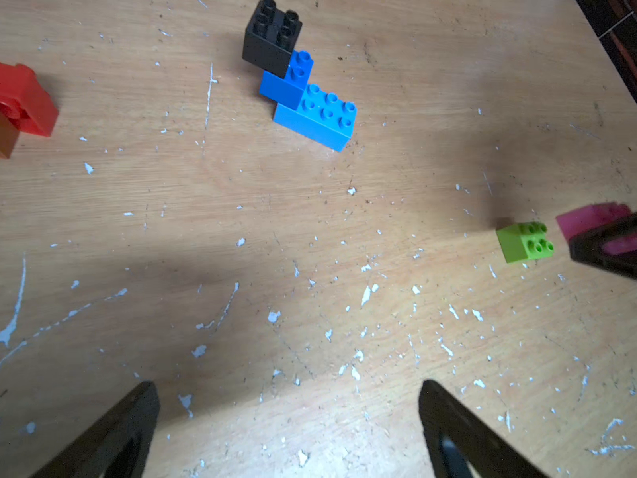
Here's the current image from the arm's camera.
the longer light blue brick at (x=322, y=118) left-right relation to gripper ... right
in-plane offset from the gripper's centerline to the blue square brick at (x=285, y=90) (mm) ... 3 to the right / 92 up
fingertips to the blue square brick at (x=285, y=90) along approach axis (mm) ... 157
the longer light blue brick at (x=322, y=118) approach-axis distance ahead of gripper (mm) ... 167
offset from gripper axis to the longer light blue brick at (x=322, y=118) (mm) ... 32 to the right / 74 up
